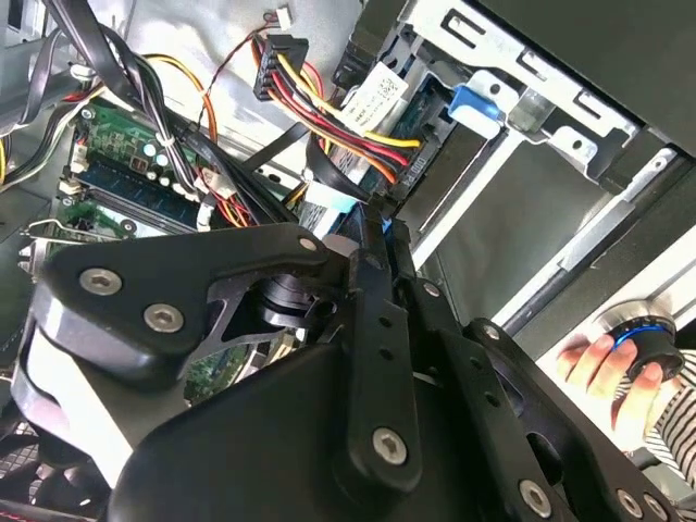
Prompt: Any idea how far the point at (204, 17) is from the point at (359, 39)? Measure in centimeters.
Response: ~19.3 cm

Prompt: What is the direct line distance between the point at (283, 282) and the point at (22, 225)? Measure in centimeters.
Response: ~27.8 cm

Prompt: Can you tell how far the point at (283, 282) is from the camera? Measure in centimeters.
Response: ~10.9 cm

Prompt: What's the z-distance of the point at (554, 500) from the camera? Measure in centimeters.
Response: ~6.6 cm

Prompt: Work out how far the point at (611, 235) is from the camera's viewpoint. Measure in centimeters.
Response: ~14.9 cm

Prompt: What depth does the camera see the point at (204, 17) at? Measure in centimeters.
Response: ~26.1 cm

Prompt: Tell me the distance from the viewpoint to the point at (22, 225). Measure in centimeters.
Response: ~29.3 cm

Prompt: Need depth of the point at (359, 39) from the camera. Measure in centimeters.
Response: ~11.5 cm

